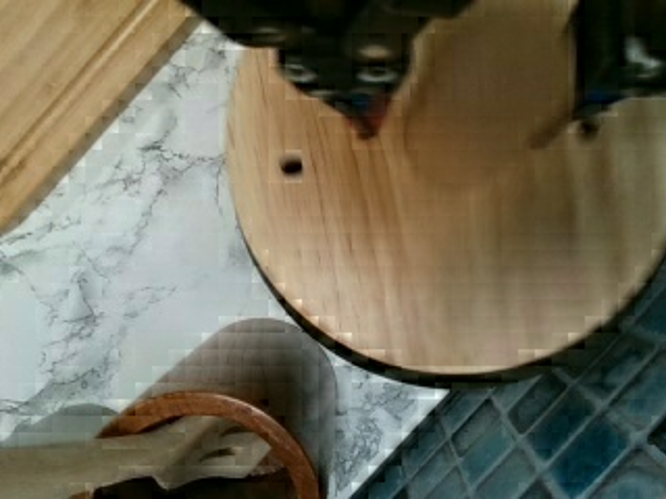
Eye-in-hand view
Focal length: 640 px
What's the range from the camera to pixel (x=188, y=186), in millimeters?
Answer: 365
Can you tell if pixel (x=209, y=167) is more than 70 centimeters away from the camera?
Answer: No
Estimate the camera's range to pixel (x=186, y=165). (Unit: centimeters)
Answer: 36.4
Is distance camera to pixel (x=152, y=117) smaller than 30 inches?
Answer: Yes
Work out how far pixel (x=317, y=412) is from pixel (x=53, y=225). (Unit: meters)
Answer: 0.197
